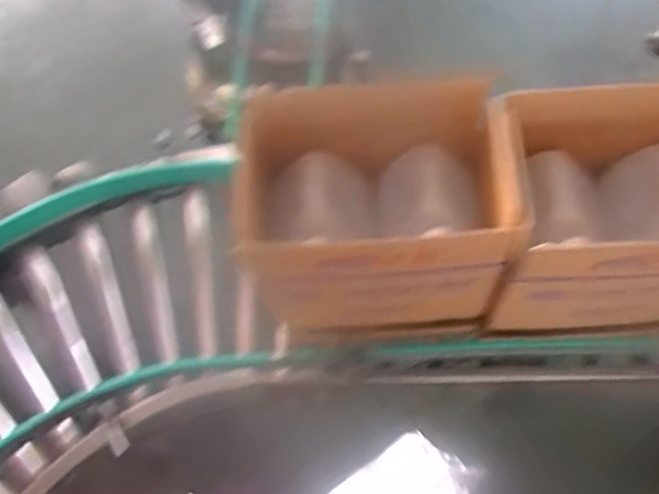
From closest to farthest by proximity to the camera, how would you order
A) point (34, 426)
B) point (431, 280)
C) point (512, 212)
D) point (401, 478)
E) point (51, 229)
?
point (401, 478) < point (512, 212) < point (431, 280) < point (34, 426) < point (51, 229)

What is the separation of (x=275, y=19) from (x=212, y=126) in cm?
37.9

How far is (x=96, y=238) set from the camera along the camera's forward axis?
1304 mm

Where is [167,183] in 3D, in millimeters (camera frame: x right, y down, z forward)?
(-325, -132, 1232)

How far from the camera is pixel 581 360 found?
107.7 centimetres

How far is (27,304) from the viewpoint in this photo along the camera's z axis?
1390mm

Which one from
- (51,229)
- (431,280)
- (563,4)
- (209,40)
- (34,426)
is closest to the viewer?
(431,280)

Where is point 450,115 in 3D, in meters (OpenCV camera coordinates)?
(0.181, -0.196, 0.867)

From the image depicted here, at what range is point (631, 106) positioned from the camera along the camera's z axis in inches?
32.12

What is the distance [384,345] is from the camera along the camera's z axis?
1.060 meters

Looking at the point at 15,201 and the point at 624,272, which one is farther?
the point at 15,201

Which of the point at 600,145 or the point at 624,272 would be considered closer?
the point at 624,272

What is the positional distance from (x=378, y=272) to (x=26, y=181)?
0.921 meters

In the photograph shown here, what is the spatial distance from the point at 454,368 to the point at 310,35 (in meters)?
0.896

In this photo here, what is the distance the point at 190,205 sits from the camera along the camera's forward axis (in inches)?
51.42

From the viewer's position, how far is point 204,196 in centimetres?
126.6

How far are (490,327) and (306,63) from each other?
0.884 m

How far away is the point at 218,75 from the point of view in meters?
1.521

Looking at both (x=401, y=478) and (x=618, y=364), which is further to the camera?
(x=618, y=364)

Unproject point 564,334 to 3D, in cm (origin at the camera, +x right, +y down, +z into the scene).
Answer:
(41.6, 15.3, 103.8)

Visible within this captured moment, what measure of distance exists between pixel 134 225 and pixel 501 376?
0.805m

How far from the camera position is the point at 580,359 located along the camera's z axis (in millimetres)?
1075

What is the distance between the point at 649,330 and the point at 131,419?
91.7 cm
